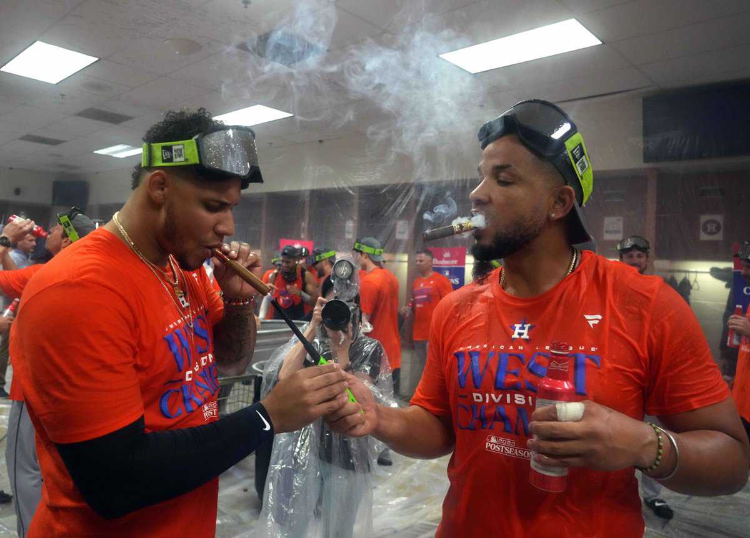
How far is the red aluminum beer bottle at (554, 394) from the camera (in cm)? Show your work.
Opposite edges: (565, 344), (543, 490)
Physical size ≈ 29.9 cm
Size in pixels = √((565 − 543)² + (490 − 344)²) = 148 px
Focal length ≈ 500 px
Depth = focal length × physical size ÷ size in pixels = 500 × 29.9 ÷ 148 = 101.0 cm
